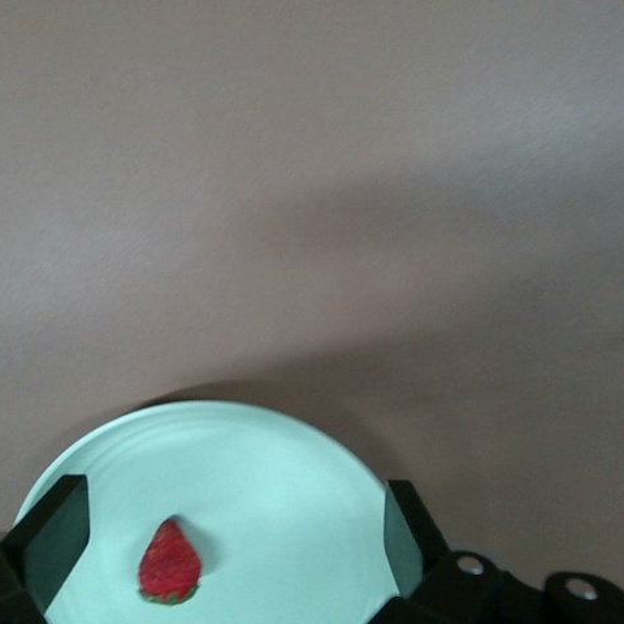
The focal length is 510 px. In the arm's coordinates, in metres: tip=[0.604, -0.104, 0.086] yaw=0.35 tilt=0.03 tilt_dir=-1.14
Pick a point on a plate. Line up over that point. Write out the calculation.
Plate: pixel (278, 468)
Going straight down, the gripper lands at: (247, 427)
Gap right in the picture ~ 0.014 m
Gap up in the picture ~ -0.024 m
Picture right, in the arm's axes = (cos(yaw), sin(yaw)) = (cos(0.35), sin(0.35)) = (0.939, 0.343)
Picture up, in the arm's axes = (-sin(yaw), cos(yaw)) = (-0.343, 0.939)
Move = gap right * picture right + gap up * picture up = 0.014 * (0.939, 0.343) + (-0.024) * (-0.343, 0.939) = (0.021, -0.018) m
Goal = tip + move = (0.604, -0.104) + (0.021, -0.018) = (0.625, -0.122) m
Distance to move = sqrt(0.021**2 + (-0.018)**2) = 0.028 m
Lined up already (within 0.02 m)? 0.028 >= 0.02, so no
